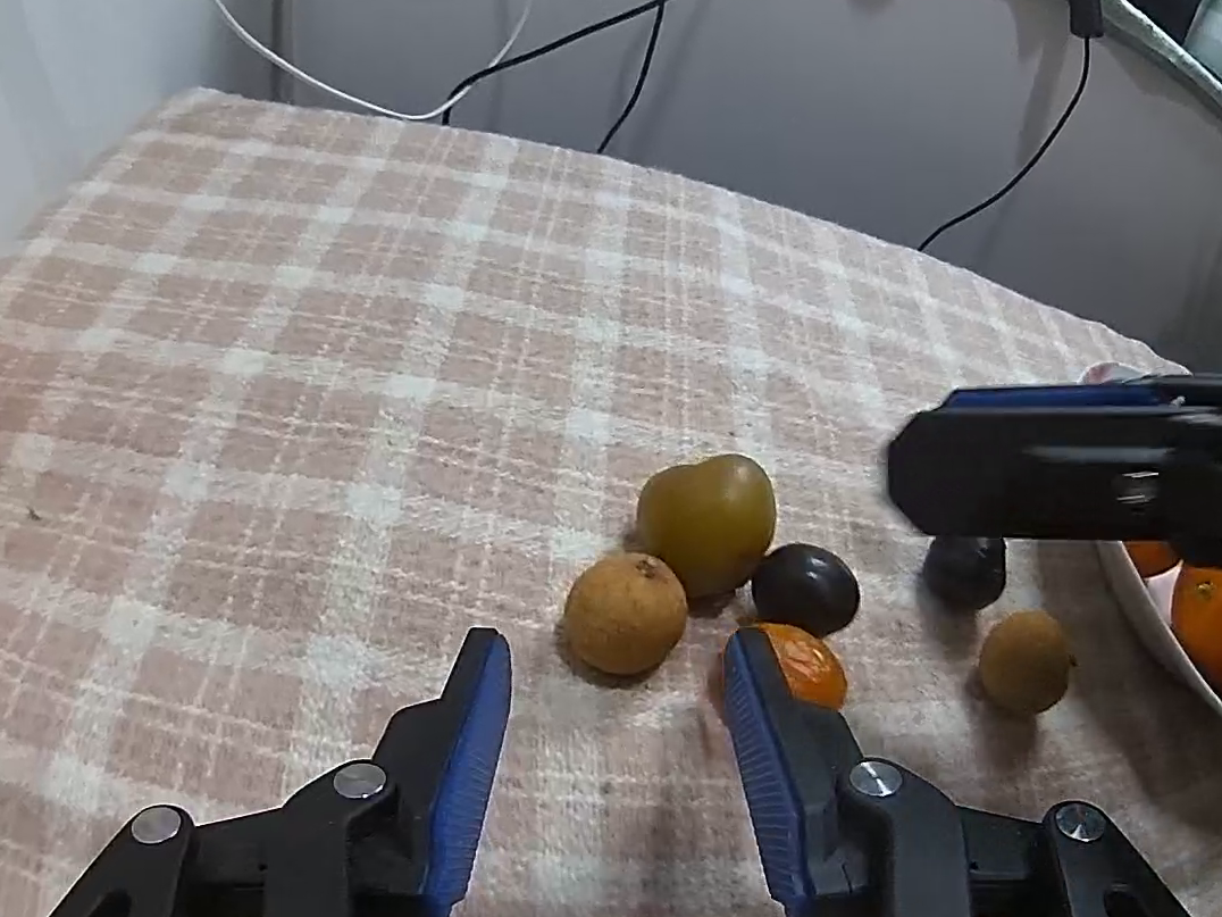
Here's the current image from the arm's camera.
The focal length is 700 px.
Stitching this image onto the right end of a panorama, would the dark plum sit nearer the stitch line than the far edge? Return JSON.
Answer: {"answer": "no"}
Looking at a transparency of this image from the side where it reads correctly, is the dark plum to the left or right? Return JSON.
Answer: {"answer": "right"}
